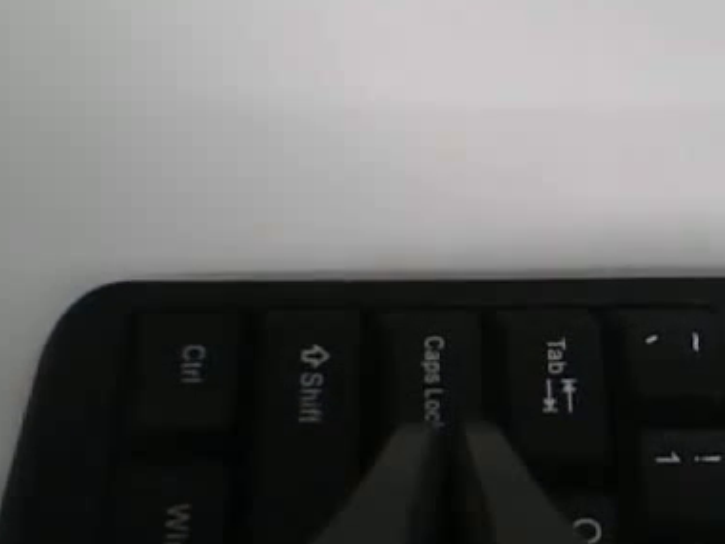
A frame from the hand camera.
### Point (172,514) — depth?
Roughly 139 mm

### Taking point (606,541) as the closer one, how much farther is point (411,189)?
Roughly 47 mm

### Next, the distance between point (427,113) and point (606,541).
Roughly 91 mm

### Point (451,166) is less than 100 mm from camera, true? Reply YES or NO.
NO

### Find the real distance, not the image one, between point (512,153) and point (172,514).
Roughly 93 mm

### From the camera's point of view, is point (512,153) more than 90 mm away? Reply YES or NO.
YES

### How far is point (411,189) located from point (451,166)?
Roughly 9 mm

